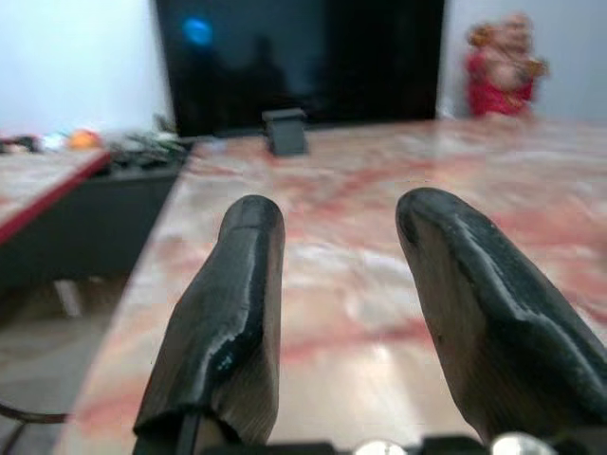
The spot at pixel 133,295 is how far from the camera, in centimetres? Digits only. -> 28.0
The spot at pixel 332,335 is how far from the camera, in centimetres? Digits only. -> 24.0
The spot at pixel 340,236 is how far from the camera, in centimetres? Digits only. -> 36.8
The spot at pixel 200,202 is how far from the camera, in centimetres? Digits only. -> 48.7
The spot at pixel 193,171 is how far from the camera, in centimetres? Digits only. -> 63.9
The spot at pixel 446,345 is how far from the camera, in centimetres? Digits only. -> 7.9
